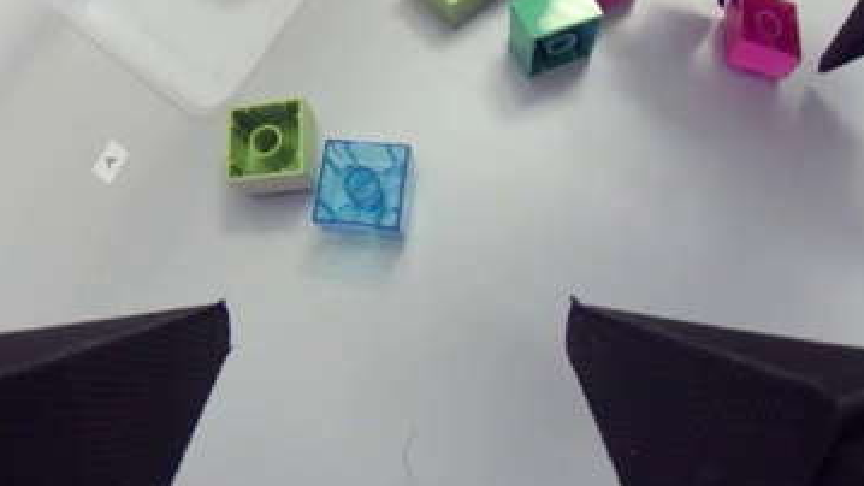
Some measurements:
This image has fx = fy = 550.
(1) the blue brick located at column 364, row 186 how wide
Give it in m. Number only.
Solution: 0.033
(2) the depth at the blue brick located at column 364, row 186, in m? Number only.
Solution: 0.195
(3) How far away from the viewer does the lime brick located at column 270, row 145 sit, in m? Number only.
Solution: 0.215
